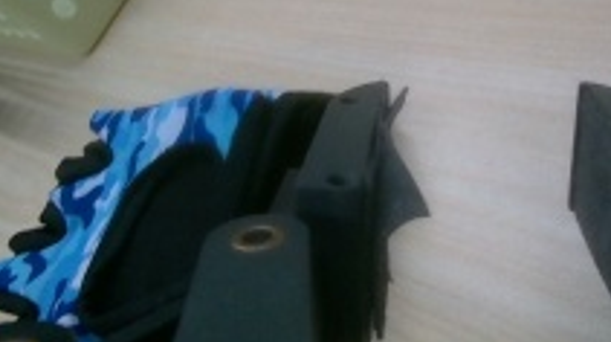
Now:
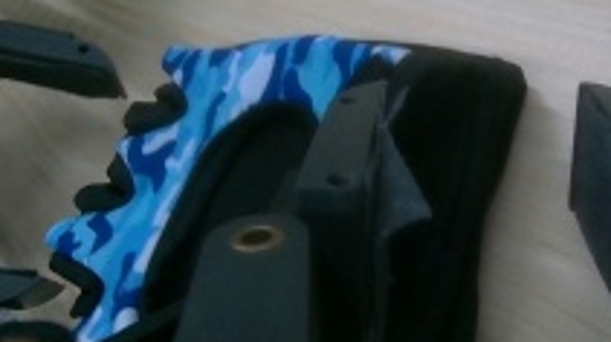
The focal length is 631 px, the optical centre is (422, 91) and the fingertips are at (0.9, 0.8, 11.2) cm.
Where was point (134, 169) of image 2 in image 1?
[66, 211]
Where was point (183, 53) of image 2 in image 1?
[108, 114]
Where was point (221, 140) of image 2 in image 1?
[142, 180]
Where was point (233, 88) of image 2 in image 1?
[151, 137]
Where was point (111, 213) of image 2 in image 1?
[45, 249]
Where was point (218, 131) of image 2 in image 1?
[139, 173]
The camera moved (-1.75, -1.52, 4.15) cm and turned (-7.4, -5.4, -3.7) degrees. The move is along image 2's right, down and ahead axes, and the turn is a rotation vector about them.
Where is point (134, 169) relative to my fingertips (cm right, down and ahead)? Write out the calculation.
Match in image 1: (66, 211)
Lens distortion: small
With the camera's turn undone = (66, 211) rotated by (7.4, 5.4, 3.7) degrees = (141, 105)
Parallax in y = 105 - 169 = -64 px
Pixels from centre = 105 - 91 = 14 px
Depth = (focal length * move down - pixels from centre * move ahead) / parallax = (631 * (-1.52) - 14 * 4.15) / (-64) = (-959.12 - 58.1) / (-64) = -1017.22 / (-64) = 15.9 cm
Right of the camera = (x - centre x) * depth / focal length = (134 - 422) * 15.9 / 631 = -7.3 cm
Down from the camera = (y - centre y) * depth / focal length = (169 - 91) * 15.9 / 631 = 2.0 cm
Offset = (right, down, depth) - fingertips = (-7.3, 2.0, 15.9) - (0.9, 0.8, 11.2) = (-8.2, 1.2, 4.7) cm
Between the fingers? no
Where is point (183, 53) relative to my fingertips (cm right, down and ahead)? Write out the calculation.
Match in image 1: (108, 114)
Lens distortion: small
With the camera's turn undone = (108, 114) rotated by (7.4, 5.4, 3.7) degrees = (179, 15)
Parallax in y = 15 - 53 = -38 px
Pixels from centre = 15 - 91 = -76 px
Depth = (focal length * move down - pixels from centre * move ahead) / parallax = (631 * (-1.52) - (-76) * 4.15) / (-38) = (-959.12 - (-315.4)) / (-38) = -643.72 / (-38) = 16.9 cm
Right of the camera = (x - centre x) * depth / focal length = (183 - 422) * 16.9 / 631 = -6.4 cm
Down from the camera = (y - centre y) * depth / focal length = (53 - 91) * 16.9 / 631 = -1.0 cm
Offset = (right, down, depth) - fingertips = (-6.4, -1.0, 16.9) - (0.9, 0.8, 11.2) = (-7.3, -1.8, 5.7) cm
Between the fingers? no
